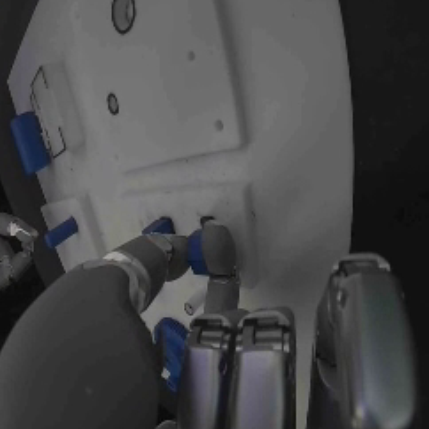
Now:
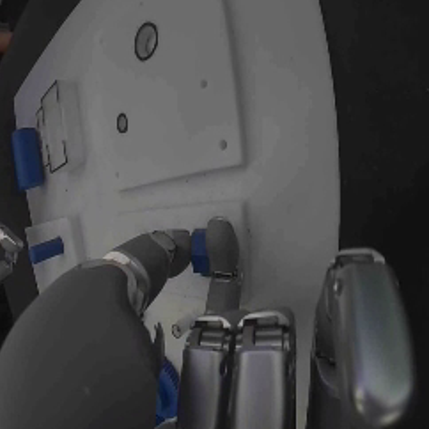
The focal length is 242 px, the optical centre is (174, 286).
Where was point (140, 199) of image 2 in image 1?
[143, 179]
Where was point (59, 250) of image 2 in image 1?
[74, 230]
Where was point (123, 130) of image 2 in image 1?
[115, 111]
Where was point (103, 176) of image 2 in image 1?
[104, 156]
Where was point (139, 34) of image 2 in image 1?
[115, 4]
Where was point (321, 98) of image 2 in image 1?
[331, 64]
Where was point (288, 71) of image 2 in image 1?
[288, 32]
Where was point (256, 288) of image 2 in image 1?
[262, 272]
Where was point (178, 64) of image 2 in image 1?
[160, 35]
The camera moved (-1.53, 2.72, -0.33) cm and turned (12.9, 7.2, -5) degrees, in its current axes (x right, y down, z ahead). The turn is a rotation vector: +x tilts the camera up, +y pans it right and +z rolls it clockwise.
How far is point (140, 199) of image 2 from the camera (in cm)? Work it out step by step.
In image 1: (143, 179)
Lens distortion: too large to triangulate
Depth ≈ 18.3 cm
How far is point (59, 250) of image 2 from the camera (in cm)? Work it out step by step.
In image 1: (74, 230)
Lens distortion: too large to triangulate
Depth ≈ 25.4 cm
